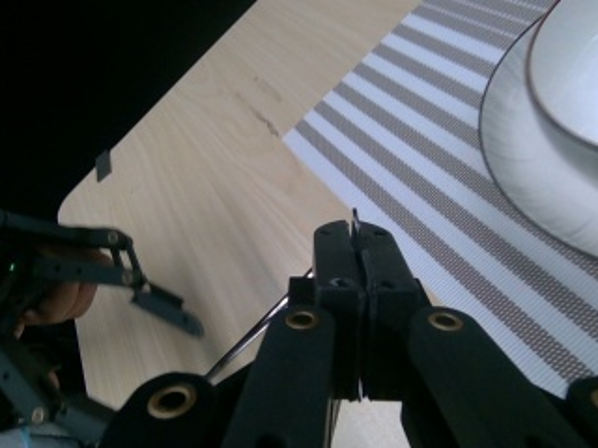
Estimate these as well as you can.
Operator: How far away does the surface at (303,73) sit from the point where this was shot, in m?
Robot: Approx. 0.371 m
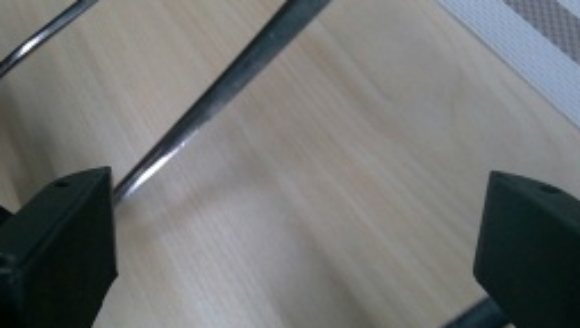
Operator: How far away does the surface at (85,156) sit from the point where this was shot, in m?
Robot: Approx. 0.182 m
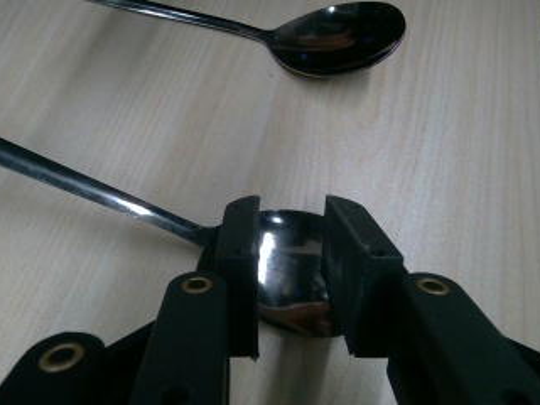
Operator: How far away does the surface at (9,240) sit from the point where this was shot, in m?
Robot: Approx. 0.111 m
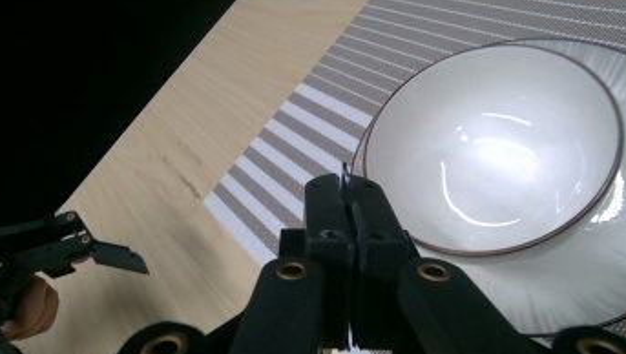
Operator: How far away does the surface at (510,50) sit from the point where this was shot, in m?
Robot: Approx. 0.204 m
